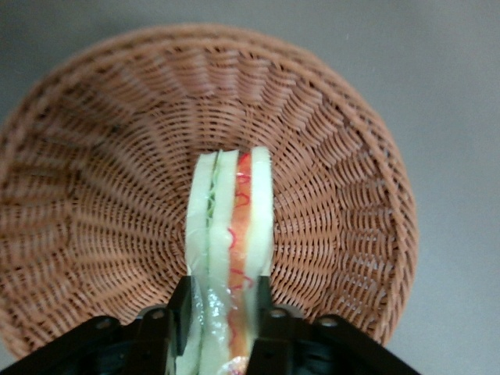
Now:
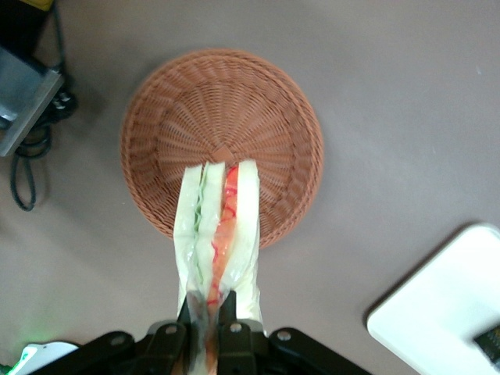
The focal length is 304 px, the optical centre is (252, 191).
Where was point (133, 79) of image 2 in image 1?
[67, 49]
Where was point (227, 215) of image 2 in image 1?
moved
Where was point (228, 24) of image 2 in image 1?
[279, 11]
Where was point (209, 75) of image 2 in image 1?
[226, 86]
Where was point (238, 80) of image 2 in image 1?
[278, 111]
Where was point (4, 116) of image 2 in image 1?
out of view
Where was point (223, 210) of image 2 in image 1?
moved
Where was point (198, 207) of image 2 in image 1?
moved
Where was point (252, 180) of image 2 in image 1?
moved
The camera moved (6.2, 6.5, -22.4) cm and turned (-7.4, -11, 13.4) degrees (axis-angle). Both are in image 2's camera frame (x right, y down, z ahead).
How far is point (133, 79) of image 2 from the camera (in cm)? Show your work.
In image 1: (67, 49)
Lens distortion: small
Without the rotation = (67, 49) rotated by (7.4, 11, -13.4) degrees = (101, 55)
Parallax in x = 101 − 133 = -32 px
Pixels from centre = 101 − 252 = -151 px
Depth = (focal length × move right − pixels from centre × move ahead) / parallax = (304 × 6.2 − (-151) × (-22.4)) / (-32) = (1884.8 − 3382.4) / (-32) = -1497.6 / (-32) = 46.8 cm
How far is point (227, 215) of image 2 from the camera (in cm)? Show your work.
In image 1: it moved, so can't triangulate
Depth ≈ 16.1 cm
